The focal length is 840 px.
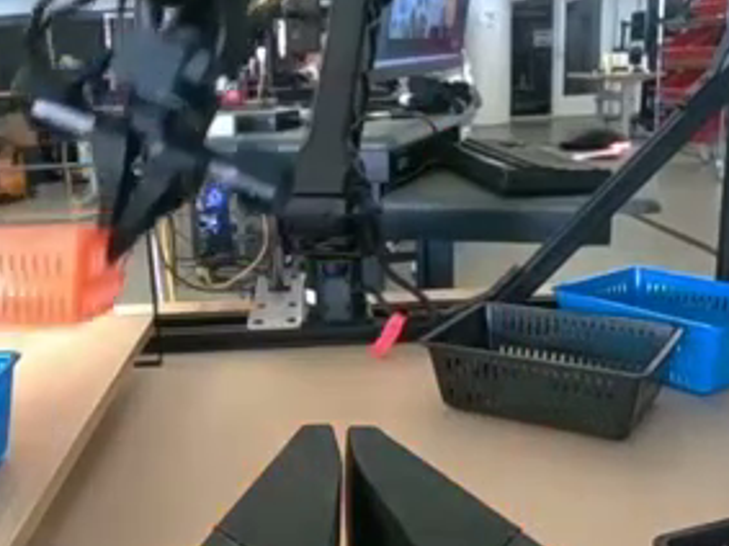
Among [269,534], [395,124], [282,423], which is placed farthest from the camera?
[395,124]

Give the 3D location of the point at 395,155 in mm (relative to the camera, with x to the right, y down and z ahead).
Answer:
(35, -147, 1076)

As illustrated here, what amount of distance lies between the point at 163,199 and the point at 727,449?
398 millimetres

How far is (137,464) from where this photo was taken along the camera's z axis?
55.7 centimetres

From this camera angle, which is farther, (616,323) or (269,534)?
(616,323)

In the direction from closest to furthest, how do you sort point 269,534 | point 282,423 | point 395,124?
1. point 269,534
2. point 282,423
3. point 395,124

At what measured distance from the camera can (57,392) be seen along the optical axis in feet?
1.84

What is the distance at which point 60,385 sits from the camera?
573 mm

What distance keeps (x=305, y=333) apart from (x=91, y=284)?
0.909ft

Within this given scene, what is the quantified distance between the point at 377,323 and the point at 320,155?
168 millimetres

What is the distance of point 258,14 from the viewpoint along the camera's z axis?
56.8 cm

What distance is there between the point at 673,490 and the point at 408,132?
72.7 cm

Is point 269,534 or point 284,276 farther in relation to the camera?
point 284,276

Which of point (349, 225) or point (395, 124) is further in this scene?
point (395, 124)

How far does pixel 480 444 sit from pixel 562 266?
1.107 ft

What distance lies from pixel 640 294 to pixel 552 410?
230 millimetres

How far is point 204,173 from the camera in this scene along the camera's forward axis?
0.52 metres

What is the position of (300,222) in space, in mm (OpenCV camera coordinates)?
(-57, -42, 714)

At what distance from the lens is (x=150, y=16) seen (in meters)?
0.49

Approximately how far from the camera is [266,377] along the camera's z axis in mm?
706

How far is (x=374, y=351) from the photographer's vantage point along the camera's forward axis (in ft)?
2.49

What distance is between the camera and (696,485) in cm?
52.0

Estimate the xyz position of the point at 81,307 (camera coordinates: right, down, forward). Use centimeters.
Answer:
(-18.3, 2.2, 52.0)
